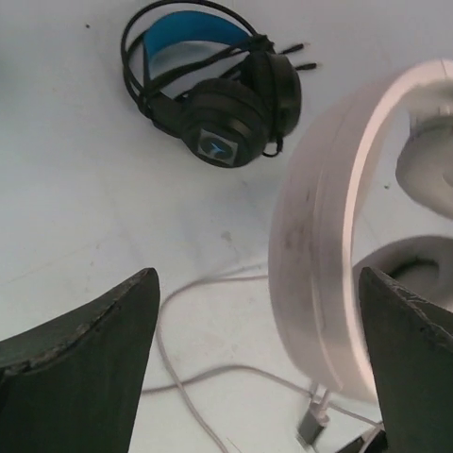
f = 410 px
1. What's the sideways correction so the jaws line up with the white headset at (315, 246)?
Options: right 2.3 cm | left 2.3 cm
right 2.3 cm
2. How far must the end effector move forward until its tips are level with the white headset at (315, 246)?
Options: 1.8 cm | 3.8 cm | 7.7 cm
1.8 cm
